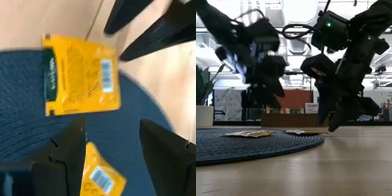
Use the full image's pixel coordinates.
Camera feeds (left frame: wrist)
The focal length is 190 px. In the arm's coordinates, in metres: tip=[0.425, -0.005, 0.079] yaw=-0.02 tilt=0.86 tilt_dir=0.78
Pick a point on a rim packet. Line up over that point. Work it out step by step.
Rim packet: at (79, 79)
Going straight down, the gripper lands at: (65, 129)
Offset right in the image ≈ 0.006 m
Offset up in the image ≈ 0.041 m
Image right, in the arm's axes = (cos(yaw), sin(yaw)) = (cos(-0.02), sin(-0.02)) = (1.000, -0.020)
Image up, in the arm's axes = (-sin(yaw), cos(yaw)) = (0.020, 1.000)
Move = offset right × image right + offset up × image up = 0.006 × (1.000, -0.020) + 0.041 × (0.020, 1.000) = (0.007, 0.041) m
Goal = tip + move = (0.425, -0.005) + (0.007, 0.041) = (0.432, 0.036) m
Distance to move = √(0.007² + 0.041²) = 0.042 m
Lined up to begin with (within 0.02 m)? 0.042 ≥ 0.02, so no
